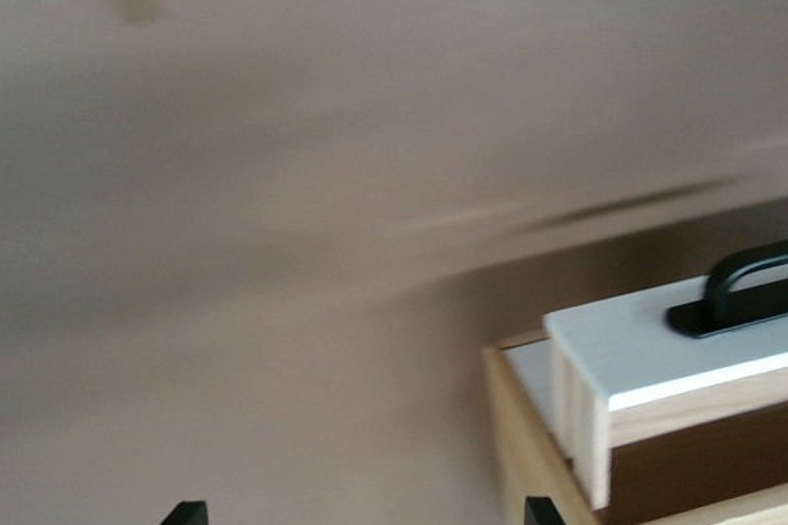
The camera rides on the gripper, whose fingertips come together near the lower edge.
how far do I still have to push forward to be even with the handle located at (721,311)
Approx. 11.4 cm

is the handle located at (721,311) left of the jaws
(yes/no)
No

